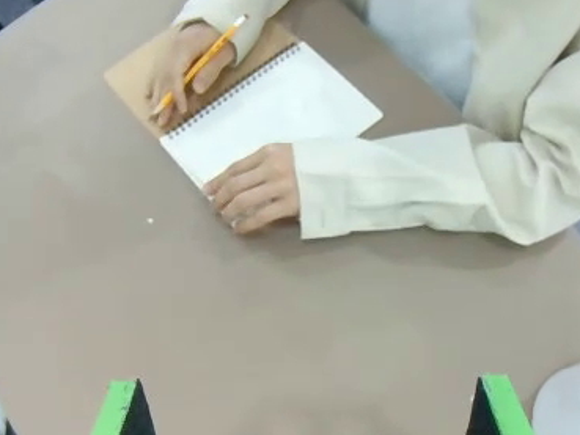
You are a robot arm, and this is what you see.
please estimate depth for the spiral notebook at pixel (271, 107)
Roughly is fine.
636 mm

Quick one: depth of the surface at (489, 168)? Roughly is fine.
519 mm

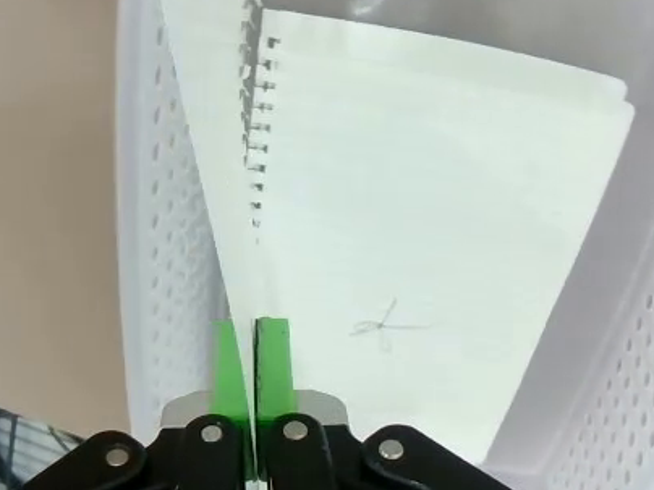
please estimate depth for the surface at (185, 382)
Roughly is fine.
246 mm

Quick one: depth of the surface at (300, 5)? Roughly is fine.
202 mm

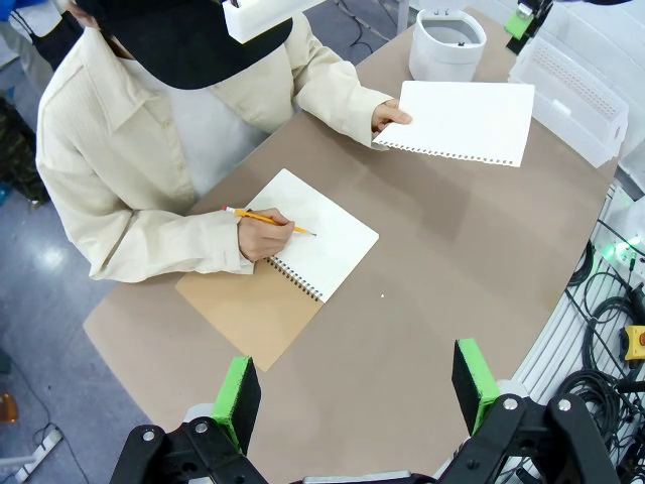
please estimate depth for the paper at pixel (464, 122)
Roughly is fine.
448 mm

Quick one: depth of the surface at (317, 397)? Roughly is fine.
509 mm

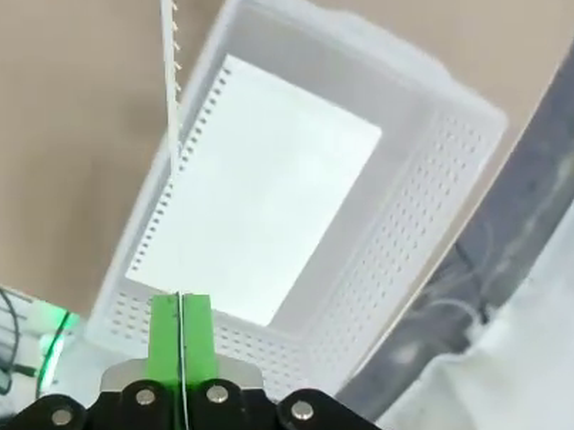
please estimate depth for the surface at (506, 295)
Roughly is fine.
1662 mm

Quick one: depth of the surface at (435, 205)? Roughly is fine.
380 mm

